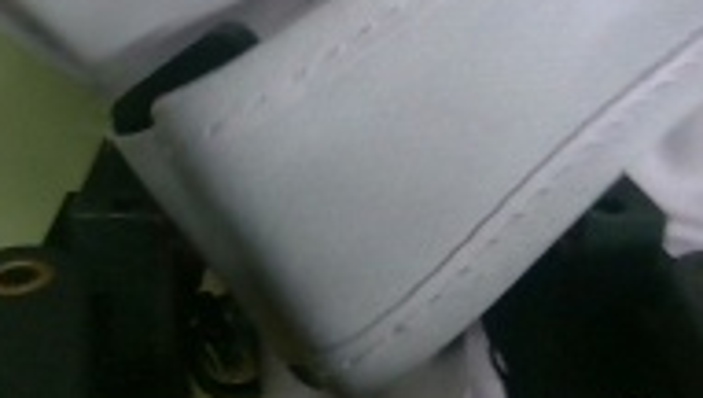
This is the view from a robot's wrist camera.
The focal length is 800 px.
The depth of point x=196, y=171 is 7.2 centimetres.
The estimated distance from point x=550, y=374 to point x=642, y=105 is 2.9 centimetres.
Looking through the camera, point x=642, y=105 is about 8.2 centimetres away.
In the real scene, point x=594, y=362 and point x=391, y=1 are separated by 4.1 centimetres, point to point.
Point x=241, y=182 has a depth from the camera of 7.2 centimetres.
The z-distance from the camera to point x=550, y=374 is 8.6 centimetres.
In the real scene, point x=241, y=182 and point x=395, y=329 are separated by 2.0 centimetres, point to point.
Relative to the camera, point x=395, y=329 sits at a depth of 7.6 centimetres.
